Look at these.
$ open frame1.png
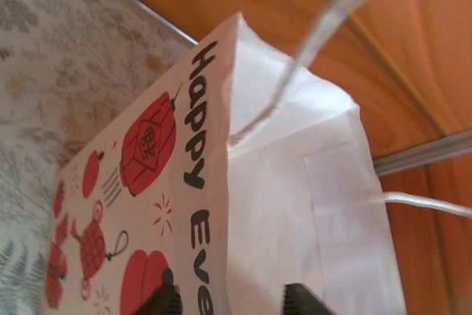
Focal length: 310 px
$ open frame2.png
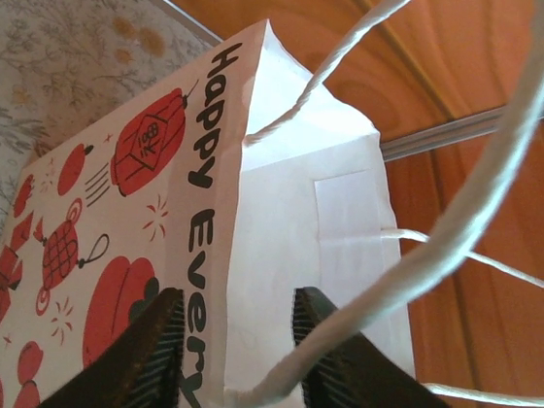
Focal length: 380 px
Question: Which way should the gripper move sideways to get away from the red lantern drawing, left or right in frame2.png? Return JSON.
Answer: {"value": "right"}

